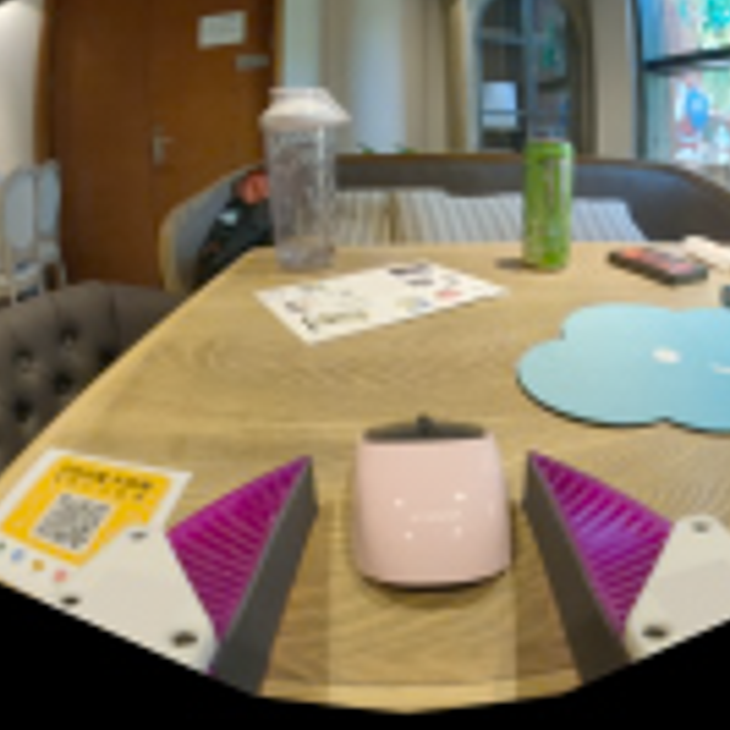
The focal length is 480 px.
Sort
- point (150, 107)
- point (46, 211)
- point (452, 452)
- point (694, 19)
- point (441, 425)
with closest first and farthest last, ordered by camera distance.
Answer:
point (452, 452) → point (441, 425) → point (694, 19) → point (46, 211) → point (150, 107)

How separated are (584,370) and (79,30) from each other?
3764mm

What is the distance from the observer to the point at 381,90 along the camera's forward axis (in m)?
2.48

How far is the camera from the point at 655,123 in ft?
6.48

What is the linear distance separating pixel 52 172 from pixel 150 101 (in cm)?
83.0

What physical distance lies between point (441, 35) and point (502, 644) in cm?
317.3

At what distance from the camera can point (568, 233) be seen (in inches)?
20.13

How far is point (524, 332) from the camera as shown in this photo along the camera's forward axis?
0.37m

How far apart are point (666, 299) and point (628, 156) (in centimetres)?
231.1

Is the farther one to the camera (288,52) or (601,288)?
(288,52)

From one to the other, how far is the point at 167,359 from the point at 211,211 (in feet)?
3.82

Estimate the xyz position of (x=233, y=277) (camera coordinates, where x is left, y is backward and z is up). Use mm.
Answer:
(160, -557, 101)

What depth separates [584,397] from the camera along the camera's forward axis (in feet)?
0.87

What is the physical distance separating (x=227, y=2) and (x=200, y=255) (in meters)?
2.31

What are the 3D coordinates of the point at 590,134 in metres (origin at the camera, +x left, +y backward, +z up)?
(-1.359, -2.427, 1.356)

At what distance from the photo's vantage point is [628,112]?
204.8 centimetres

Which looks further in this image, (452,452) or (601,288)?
(601,288)

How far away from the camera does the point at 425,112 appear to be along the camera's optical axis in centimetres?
265.1

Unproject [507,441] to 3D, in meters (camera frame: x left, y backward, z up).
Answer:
(-0.073, -0.241, -0.042)

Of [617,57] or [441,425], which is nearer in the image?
[441,425]

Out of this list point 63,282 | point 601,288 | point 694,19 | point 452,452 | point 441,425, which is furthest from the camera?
point 63,282

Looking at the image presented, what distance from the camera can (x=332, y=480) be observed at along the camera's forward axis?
22.5 centimetres

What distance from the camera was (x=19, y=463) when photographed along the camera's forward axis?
22.1cm
